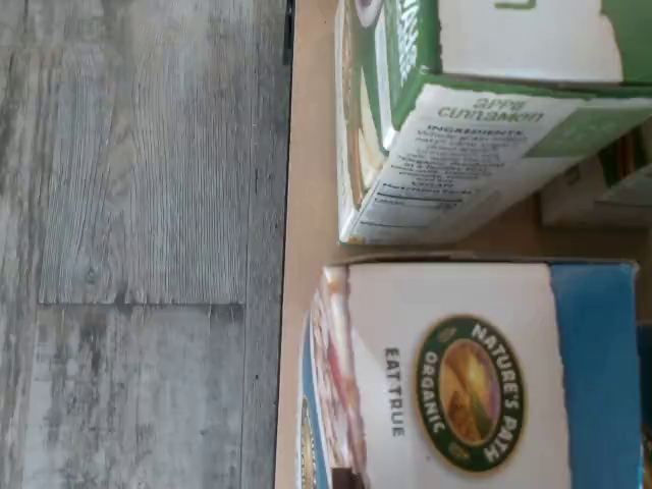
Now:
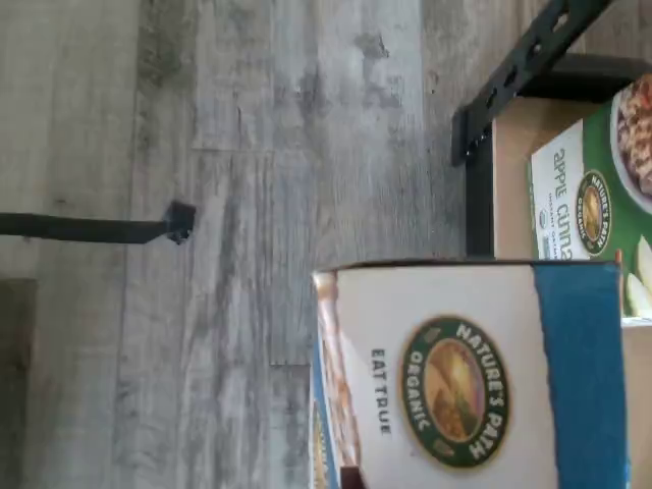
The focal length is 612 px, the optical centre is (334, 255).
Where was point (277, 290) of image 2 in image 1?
[54, 212]
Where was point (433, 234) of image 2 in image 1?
[257, 146]
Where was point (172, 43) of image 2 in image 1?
out of view
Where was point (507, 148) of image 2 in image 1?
[310, 15]
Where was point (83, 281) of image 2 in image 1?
out of view
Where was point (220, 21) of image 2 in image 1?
out of view
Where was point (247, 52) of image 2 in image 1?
out of view
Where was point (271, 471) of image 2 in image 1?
[30, 431]
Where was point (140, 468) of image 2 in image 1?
out of view
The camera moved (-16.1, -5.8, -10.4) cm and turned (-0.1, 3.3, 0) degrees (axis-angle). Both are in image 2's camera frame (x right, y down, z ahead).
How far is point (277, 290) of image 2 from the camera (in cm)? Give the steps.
Same point in image 1: (54, 212)
Lens distortion: small
Corrected for the turn = (54, 212) rotated by (0.1, -3.3, 0) degrees = (10, 210)
Shift in x = 10 - 277 = -267 px
Pixels from centre = 10 - 334 = -324 px
Depth = (focal length * move right - pixels from centre * move ahead) / shift = (612 * (-16.1) - (-324) * (-10.4)) / (-267) = (-9853.2 - 3369.6) / (-267) = -13222.8 / (-267) = 49.5 cm
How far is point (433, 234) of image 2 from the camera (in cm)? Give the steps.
Same point in image 1: (257, 146)
Lens distortion: small
Corrected for the turn = (257, 146) rotated by (0.1, -3.3, 0) degrees = (221, 144)
Shift in x = 221 - 433 = -212 px
Pixels from centre = 221 - 334 = -113 px
Depth = (focal length * move right - pixels from centre * move ahead) / shift = (612 * (-16.1) - (-113) * (-10.4)) / (-212) = (-9853.2 - 1175.2) / (-212) = -11028.4 / (-212) = 52.0 cm
